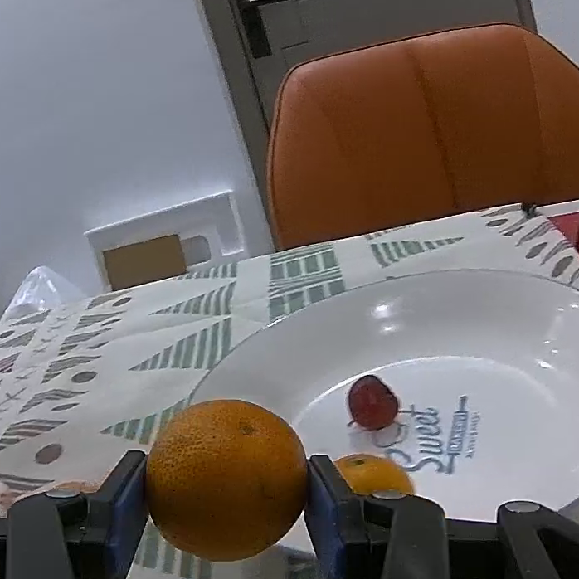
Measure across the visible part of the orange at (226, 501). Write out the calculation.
Actual size ≈ 3.5 cm
Edges: (226, 400), (226, 560)
Size in pixels = 560 − 400 = 160 px
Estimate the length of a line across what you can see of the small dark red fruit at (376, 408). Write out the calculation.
Actual size ≈ 2.6 cm
Edges: (351, 384), (391, 423)
Size in pixels = √((391 − 351)² + (423 − 384)²) = 56 px
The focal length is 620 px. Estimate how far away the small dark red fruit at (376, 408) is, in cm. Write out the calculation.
Depth = focal length × actual size ÷ size in pixels = 620 × 2.6 ÷ 56 = 28.8 cm
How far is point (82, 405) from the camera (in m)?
0.393
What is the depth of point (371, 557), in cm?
9.2
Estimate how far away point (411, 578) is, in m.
0.070
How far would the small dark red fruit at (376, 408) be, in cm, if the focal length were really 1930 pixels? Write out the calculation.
Depth = focal length × actual size ÷ size in pixels = 1930 × 2.6 ÷ 56 = 89.6 cm
